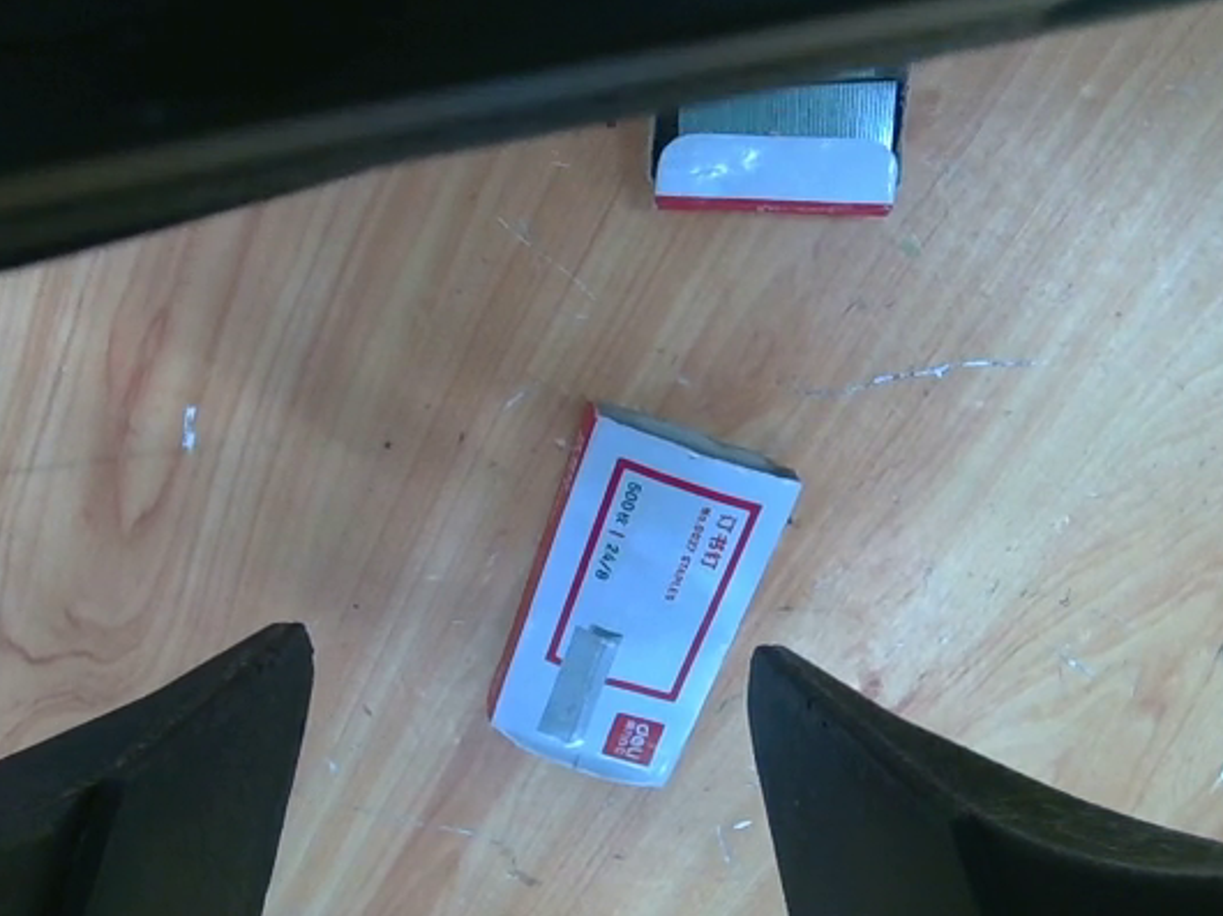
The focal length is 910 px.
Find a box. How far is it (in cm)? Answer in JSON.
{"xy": [665, 527], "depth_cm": 16.0}
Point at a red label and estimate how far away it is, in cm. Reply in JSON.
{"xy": [635, 739], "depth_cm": 17.7}
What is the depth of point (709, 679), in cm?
17.2
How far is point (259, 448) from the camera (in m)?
0.181
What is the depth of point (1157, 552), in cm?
16.5
